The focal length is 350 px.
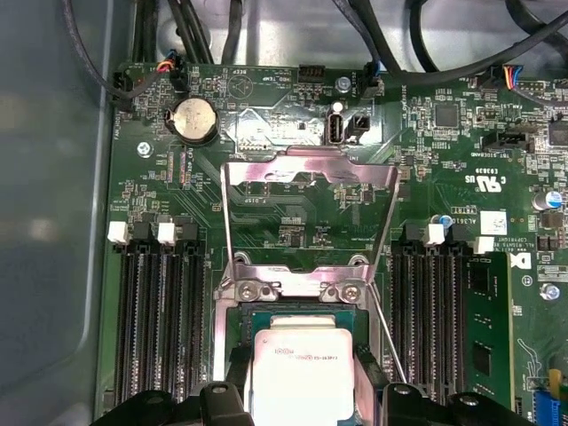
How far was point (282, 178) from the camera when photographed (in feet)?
0.550

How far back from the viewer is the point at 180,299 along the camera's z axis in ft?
0.524

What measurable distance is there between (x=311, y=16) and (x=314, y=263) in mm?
133

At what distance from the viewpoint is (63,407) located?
138 mm

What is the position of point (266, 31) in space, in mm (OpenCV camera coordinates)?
(-8, -101, 190)

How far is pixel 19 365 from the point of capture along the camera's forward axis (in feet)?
0.370

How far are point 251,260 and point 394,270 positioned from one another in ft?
0.219

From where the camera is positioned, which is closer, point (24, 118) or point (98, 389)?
point (24, 118)

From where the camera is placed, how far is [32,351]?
119 millimetres

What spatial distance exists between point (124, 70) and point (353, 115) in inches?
4.42

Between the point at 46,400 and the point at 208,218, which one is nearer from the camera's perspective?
the point at 46,400

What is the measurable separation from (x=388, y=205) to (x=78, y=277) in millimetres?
141

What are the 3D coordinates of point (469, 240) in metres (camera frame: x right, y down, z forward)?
(0.080, 0.010, 0.150)

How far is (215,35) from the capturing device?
0.191 metres

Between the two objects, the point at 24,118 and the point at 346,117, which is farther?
the point at 346,117

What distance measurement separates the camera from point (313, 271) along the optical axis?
0.159 meters

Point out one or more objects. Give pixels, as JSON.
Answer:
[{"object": "cover", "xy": [309, 169]}]

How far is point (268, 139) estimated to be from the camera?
0.557ft
